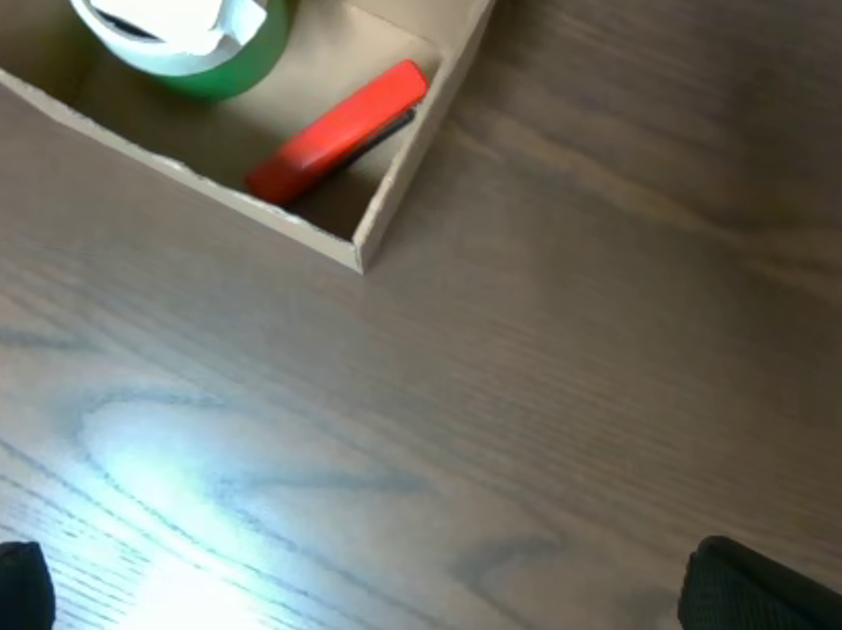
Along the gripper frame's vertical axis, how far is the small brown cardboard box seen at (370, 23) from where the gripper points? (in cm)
Up by 8.1 cm.

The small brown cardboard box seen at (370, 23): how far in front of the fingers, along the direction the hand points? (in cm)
33.1 cm.

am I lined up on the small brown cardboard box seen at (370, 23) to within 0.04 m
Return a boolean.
False

